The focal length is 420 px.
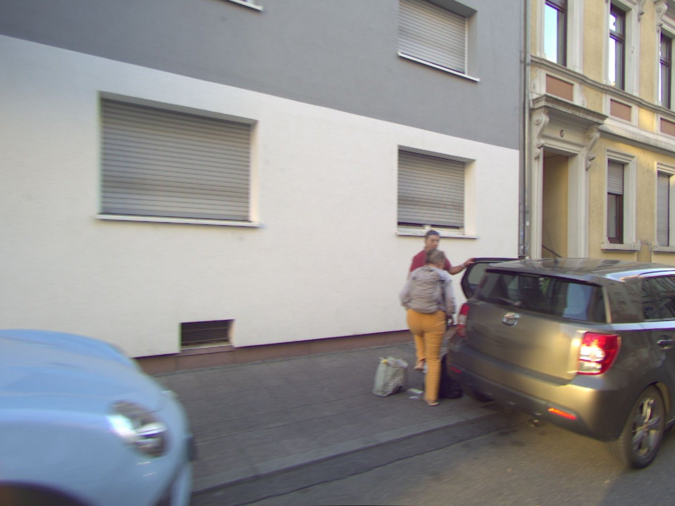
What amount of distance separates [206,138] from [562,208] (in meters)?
7.96

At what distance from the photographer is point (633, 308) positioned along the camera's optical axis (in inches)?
120

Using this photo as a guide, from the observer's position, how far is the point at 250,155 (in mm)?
5706

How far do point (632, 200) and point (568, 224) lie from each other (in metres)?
2.76

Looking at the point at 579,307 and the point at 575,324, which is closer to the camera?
the point at 575,324

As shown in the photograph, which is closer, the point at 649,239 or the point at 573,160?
the point at 573,160

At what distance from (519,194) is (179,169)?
20.2 ft

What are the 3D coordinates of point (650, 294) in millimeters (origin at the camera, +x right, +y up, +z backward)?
(2590, -326, -3275)

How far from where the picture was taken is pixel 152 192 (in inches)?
204

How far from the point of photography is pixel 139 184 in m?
5.11

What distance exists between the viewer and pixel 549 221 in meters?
9.65

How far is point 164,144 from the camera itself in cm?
523

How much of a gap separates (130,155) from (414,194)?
13.9 feet

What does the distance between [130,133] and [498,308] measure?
14.8 ft

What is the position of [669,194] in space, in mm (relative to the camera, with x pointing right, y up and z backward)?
(9589, 1625, -11403)

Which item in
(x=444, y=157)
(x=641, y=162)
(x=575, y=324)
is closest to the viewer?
(x=575, y=324)

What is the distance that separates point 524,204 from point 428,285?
5.07 m

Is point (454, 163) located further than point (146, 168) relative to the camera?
Yes

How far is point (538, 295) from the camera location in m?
3.88

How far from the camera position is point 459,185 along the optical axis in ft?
25.1

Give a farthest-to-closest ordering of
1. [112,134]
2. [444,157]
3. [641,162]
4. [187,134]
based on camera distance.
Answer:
[641,162] > [444,157] > [187,134] > [112,134]

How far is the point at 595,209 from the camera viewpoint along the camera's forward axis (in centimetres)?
947

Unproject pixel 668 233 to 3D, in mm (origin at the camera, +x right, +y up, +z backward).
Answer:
(9564, 531, -11409)
